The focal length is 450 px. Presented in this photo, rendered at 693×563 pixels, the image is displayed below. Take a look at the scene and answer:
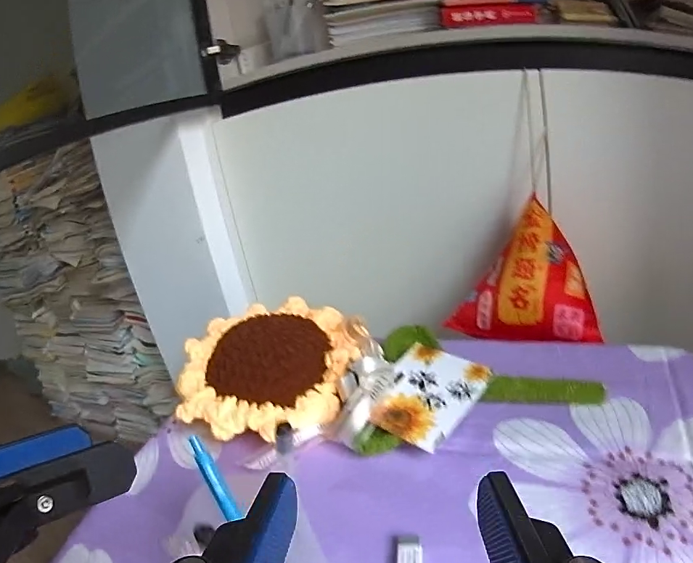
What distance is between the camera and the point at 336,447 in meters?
0.378

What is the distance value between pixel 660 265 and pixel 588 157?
20.2cm

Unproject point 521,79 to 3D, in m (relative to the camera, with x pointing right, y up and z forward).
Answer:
(0.228, 0.289, 0.540)

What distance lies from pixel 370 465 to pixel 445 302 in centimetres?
41.2

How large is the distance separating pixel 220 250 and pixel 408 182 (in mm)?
348

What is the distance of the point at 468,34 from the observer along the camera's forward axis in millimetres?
551

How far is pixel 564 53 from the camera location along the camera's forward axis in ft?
1.692

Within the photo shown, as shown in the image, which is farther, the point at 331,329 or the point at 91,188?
the point at 91,188

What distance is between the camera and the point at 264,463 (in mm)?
356

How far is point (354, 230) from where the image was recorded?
0.719 m

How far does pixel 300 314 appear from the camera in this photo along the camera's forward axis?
1.640 ft

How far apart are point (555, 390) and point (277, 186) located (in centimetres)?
54.2

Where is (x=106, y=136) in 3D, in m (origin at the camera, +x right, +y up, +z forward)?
(-0.449, 0.290, 0.727)

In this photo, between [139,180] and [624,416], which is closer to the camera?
[624,416]

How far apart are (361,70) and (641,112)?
0.405 metres

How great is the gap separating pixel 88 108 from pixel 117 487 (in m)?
0.748

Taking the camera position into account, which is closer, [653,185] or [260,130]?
[653,185]

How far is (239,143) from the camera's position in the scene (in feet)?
2.374

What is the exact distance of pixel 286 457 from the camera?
36.8 centimetres

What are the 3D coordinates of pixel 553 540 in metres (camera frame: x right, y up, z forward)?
(0.040, -0.050, 0.070)

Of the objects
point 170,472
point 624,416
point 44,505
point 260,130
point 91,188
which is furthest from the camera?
point 91,188

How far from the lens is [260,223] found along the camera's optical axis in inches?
30.45

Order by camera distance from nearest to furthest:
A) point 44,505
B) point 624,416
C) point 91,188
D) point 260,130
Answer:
point 44,505, point 624,416, point 260,130, point 91,188
